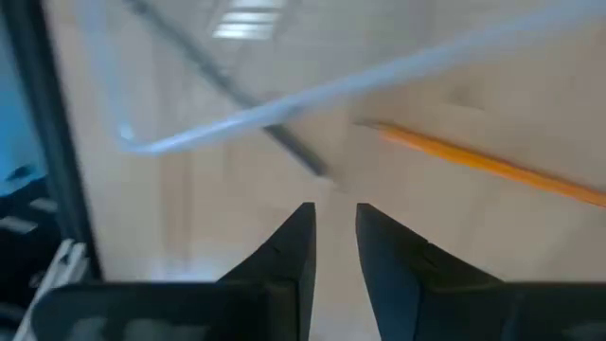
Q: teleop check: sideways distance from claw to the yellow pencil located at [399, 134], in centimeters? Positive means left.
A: -4.1
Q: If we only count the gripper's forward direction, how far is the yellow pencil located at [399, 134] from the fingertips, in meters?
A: 0.064
